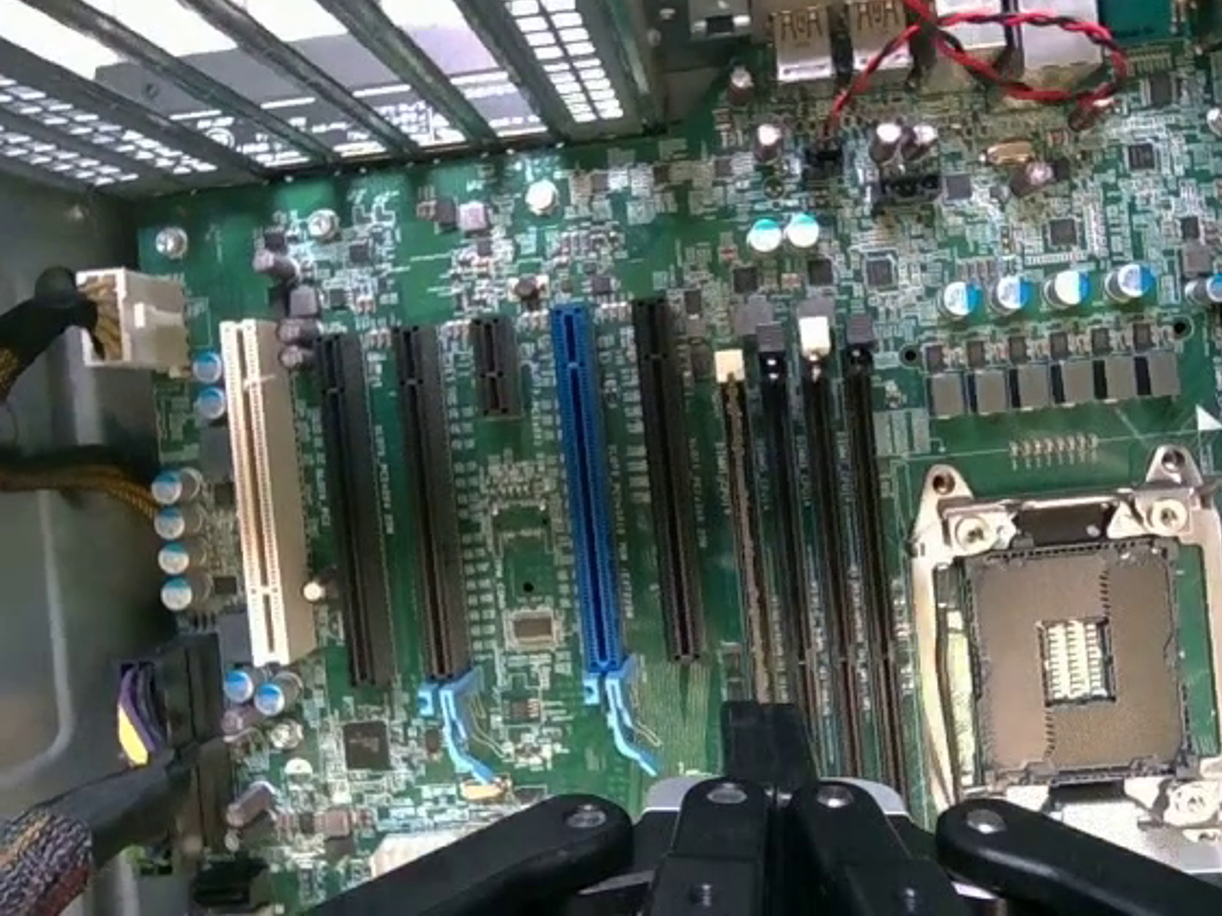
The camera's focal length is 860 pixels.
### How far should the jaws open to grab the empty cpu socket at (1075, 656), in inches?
1.8 in.

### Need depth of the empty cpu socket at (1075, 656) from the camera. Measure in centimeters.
21.1 cm.

